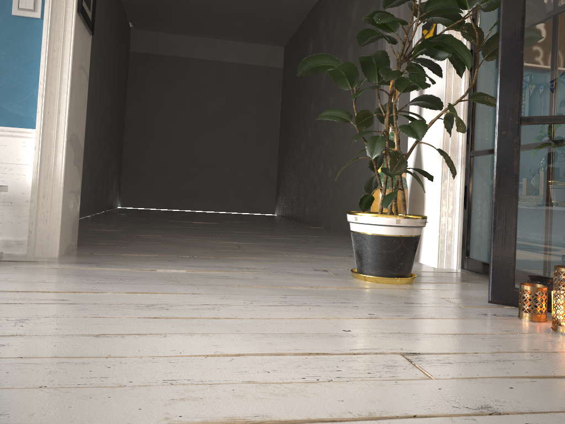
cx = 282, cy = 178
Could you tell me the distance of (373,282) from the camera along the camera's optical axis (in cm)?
209

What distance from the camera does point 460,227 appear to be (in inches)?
106

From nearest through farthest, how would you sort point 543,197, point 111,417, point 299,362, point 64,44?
point 111,417 → point 299,362 → point 543,197 → point 64,44

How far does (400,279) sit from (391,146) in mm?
721

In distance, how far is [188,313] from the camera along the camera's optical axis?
1396 mm

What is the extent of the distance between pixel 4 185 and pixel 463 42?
246 cm

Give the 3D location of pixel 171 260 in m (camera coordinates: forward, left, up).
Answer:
(2.39, 0.54, -0.40)

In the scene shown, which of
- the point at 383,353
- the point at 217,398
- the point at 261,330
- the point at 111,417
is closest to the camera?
the point at 111,417

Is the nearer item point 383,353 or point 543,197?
point 383,353

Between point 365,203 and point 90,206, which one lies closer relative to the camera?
point 365,203

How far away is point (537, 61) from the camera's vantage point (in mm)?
1699

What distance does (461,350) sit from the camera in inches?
46.7

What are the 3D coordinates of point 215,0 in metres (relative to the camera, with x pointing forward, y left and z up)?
(6.77, 0.93, 2.47)

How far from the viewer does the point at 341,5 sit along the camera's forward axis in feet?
18.1

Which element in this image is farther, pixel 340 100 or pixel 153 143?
pixel 153 143

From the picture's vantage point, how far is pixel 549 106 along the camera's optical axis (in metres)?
1.67

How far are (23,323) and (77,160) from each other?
4.96 ft

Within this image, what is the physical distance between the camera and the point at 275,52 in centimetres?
871

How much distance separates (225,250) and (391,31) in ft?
5.08

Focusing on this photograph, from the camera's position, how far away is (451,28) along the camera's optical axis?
224 cm

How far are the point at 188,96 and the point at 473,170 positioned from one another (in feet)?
21.1

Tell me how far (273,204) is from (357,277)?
6.50 metres

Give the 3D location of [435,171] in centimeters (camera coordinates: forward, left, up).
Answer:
(277, -86, 4)
